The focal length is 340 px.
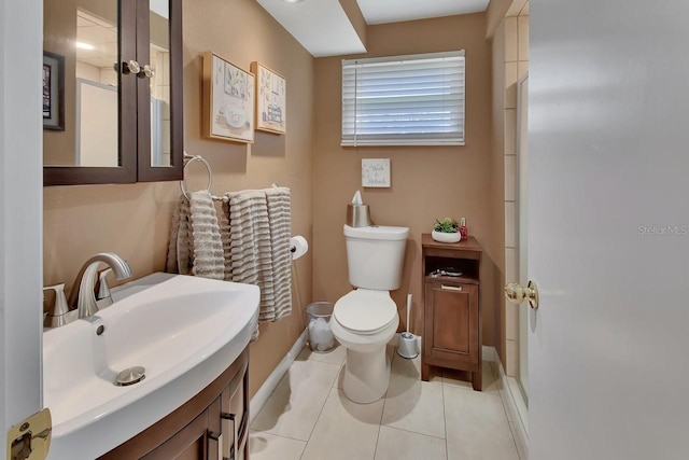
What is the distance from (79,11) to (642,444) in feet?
4.55

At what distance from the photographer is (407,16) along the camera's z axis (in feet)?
7.73

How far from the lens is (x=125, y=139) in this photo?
93 cm

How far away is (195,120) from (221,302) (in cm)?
75

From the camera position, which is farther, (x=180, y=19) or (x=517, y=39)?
(x=517, y=39)

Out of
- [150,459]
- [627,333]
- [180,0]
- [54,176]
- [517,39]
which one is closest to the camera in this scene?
[627,333]

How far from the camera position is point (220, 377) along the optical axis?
809 mm

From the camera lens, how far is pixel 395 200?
2514 mm

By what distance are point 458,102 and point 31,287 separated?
2.49 metres

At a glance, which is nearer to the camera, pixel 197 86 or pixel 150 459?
pixel 150 459

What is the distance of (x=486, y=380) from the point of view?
213 cm

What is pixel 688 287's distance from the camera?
0.39 meters

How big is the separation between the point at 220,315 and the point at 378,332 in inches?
38.2

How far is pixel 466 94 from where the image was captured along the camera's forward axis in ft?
7.67

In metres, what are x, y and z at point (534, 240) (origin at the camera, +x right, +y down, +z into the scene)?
(0.49, 0.03, 0.87)

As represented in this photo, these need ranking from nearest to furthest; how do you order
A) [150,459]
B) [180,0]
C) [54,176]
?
[150,459], [54,176], [180,0]

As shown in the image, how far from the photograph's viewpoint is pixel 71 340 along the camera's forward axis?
29.8 inches

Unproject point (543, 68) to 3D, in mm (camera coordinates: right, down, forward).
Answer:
(468, -381, 796)

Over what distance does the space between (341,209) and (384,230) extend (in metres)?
0.44

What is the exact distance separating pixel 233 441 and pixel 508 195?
1.80 m

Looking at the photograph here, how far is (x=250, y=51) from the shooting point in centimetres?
171

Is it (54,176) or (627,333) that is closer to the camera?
(627,333)

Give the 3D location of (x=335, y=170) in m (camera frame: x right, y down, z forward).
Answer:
(-0.07, -0.46, 2.62)
